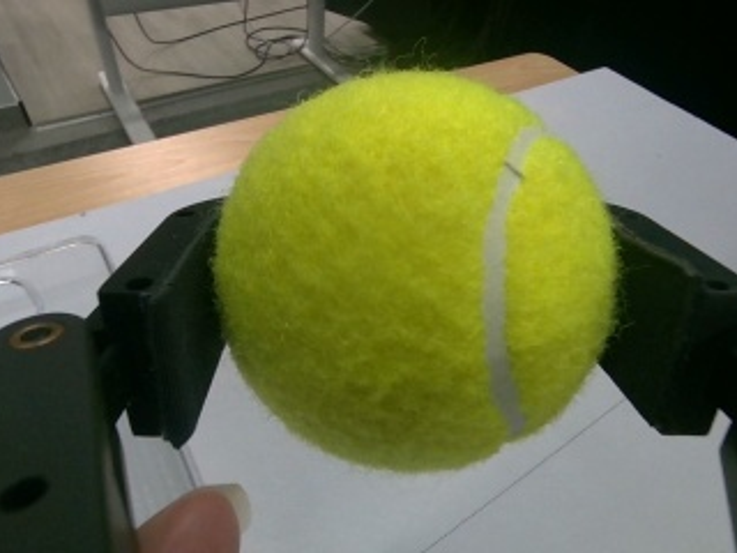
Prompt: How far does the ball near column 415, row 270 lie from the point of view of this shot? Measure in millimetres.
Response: 66 millimetres

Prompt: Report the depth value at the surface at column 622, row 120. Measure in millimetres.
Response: 529 millimetres

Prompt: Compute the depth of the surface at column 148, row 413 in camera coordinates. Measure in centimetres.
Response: 8.0 centimetres

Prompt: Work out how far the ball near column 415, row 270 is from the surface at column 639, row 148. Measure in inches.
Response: 20.3 inches

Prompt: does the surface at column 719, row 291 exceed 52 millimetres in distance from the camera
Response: yes

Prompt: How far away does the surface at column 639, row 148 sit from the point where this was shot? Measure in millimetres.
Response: 492 millimetres

